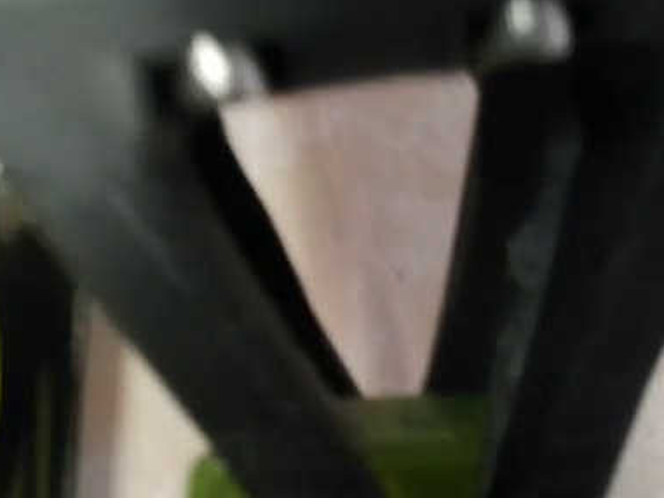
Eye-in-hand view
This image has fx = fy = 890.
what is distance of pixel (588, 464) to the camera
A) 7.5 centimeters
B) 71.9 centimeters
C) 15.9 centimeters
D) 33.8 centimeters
A
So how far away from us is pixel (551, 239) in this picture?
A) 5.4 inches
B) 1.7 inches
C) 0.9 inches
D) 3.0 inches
D
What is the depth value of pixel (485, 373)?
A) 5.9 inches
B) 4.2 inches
B
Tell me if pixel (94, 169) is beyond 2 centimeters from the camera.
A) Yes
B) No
A
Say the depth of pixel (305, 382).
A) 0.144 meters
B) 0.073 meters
B
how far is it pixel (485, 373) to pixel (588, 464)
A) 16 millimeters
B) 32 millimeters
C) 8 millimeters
B
